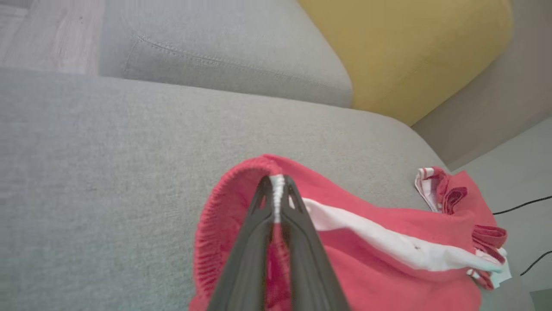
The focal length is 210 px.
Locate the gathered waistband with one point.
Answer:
(211, 215)

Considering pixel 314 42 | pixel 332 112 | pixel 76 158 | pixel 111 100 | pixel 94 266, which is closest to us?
pixel 94 266

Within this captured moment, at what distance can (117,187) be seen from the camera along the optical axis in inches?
5.27

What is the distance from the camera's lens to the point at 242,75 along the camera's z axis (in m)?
0.380

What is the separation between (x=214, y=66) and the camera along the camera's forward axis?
0.350 m

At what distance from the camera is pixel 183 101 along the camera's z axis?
21.7cm

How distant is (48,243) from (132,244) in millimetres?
39

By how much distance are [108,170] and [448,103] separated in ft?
2.981

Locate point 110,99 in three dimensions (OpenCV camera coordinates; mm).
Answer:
(-143, -56, 178)

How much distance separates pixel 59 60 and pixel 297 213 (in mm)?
881

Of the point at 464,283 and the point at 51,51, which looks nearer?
the point at 464,283

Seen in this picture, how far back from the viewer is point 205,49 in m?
0.340

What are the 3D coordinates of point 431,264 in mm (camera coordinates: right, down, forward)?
(122, 78, 160)

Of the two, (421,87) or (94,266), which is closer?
(94,266)

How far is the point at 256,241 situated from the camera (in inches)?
2.66

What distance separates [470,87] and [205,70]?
0.793 metres

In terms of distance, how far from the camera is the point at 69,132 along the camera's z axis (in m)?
0.143

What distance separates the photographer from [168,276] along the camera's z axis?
0.118 metres
